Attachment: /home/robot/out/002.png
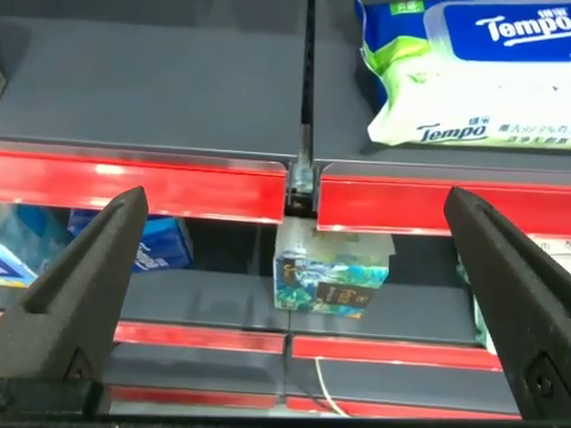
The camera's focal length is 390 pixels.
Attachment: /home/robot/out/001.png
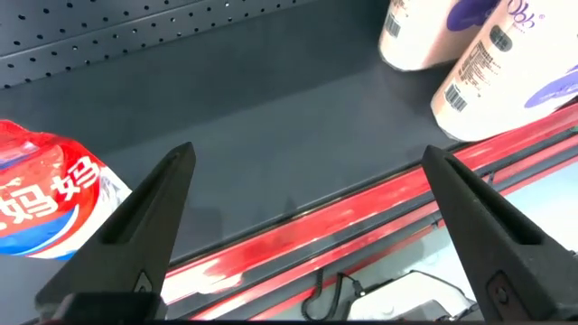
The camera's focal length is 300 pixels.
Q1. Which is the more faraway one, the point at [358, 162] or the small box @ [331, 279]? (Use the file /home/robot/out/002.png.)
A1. the small box @ [331, 279]

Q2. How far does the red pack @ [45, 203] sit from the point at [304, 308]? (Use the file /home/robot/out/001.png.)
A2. 44.4 inches

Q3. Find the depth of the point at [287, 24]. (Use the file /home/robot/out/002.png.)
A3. 13.2 inches

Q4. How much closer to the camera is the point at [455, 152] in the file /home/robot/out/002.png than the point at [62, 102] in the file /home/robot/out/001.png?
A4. 4.5 inches

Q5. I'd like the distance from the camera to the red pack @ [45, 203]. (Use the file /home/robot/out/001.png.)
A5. 8.4 inches

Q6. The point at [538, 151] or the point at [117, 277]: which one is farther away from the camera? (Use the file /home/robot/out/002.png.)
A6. the point at [538, 151]

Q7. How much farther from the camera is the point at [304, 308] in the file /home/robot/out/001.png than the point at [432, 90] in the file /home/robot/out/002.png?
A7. 37.0 inches

